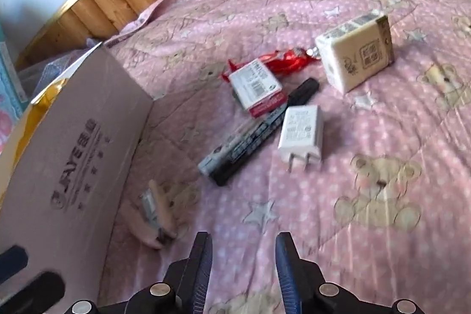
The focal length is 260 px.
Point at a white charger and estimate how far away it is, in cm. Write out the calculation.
Pixel: (301, 128)
Opposite edges: (280, 137), (321, 139)
Size in the image = √((321 - 280)² + (139 - 137)²) = 41 px
True size ≈ 3.1 cm
Distance from the camera = focal length × true size / size in the image = 260 × 3.1 / 41 = 19.7 cm
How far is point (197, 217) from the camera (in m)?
0.216
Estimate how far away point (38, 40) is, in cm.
65.8
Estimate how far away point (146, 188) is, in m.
0.264
